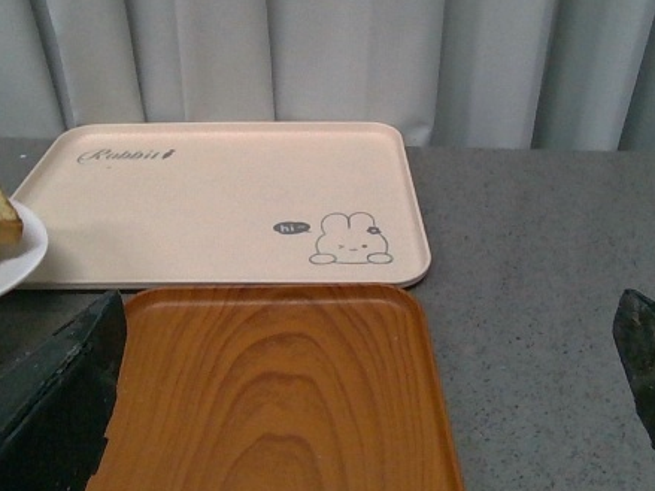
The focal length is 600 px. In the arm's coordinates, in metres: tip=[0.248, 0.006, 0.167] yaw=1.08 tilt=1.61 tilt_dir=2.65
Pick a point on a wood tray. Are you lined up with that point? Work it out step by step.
Wood tray: pixel (281, 403)
Spot straight below the gripper: below the picture
Gap right in the picture ≈ -0.033 m
Gap up in the picture ≈ 0.180 m
Picture right, in the arm's axes = (cos(yaw), sin(yaw)) = (cos(1.08), sin(1.08)) = (0.471, 0.882)
Picture up, in the arm's axes = (-sin(yaw), cos(yaw)) = (-0.882, 0.471)
Move = gap right × picture right + gap up × picture up = -0.033 × (0.471, 0.882) + 0.180 × (-0.882, 0.471) = (-0.174, 0.056) m
Goal = tip + move = (0.248, 0.006) + (-0.174, 0.056) = (0.074, 0.062) m
Distance to move = √((-0.174)² + 0.056²) = 0.183 m
Lined up (within 0.02 m)? 0.183 ≥ 0.02, so no
